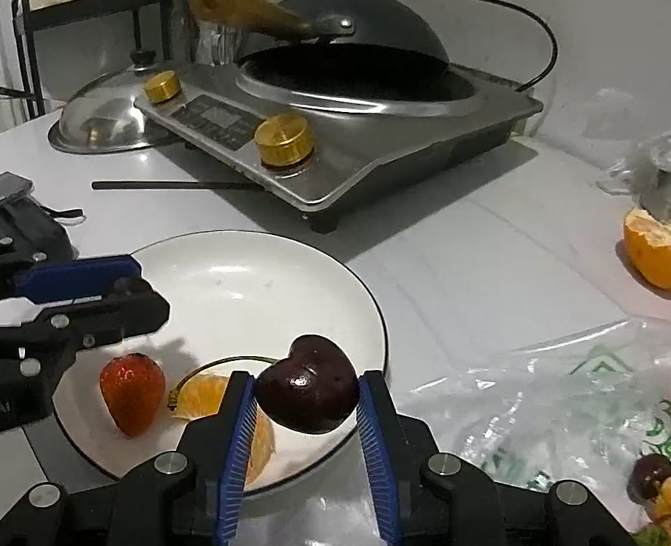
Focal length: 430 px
Input: the spot at pixel (206, 531) or the strawberry at (133, 391) nearer to camera
Output: The spot at pixel (206, 531) is in front.
Input: How much greater is the camera distance to the spot at pixel (481, 46) than to the spot at pixel (635, 316)? Use cm.
Output: Roughly 28.1 cm farther from the camera.
Input: What's the distance to the spot at pixel (576, 90) from the camera position? Use cm.
Output: It's 51.1 cm away.
Input: What's the distance to the spot at pixel (429, 35) from the camera position? Use cm.
Output: It's about 48.1 cm away.
